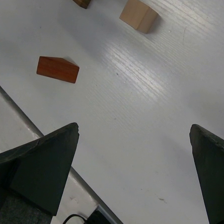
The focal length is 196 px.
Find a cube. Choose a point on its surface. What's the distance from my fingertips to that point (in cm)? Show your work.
Where the fingertips would meet: pixel (133, 128), depth ~ 14.9 cm
Cube: pixel (137, 15), depth ~ 22.8 cm
Forward = object depth - fingertip depth = 22.8 - 14.9 = 7.9 cm
Right of the fingertips ~ 0.2 cm
Down from the fingertips ~ -12.2 cm
Distance = sqrt(forward**2 + right**2 + down**2) = sqrt(7.9**2 + 0.2**2 + (-12.2)**2) = 14.5 cm
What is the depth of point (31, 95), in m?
0.37
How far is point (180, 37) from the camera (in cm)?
23.8
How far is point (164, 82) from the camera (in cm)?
25.6
